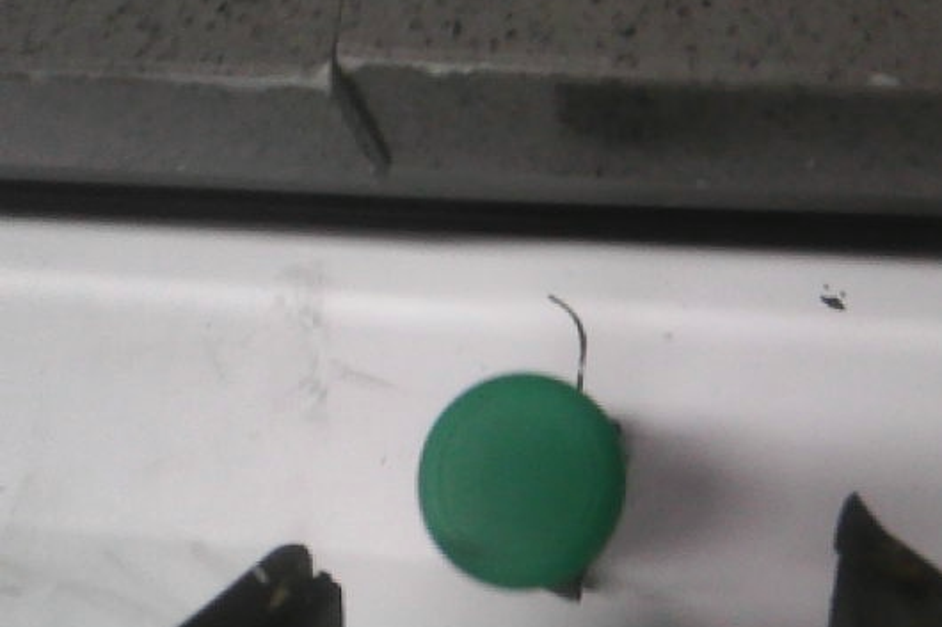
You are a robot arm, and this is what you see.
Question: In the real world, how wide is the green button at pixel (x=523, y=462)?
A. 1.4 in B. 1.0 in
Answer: A

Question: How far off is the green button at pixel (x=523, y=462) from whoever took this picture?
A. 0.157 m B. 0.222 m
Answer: A

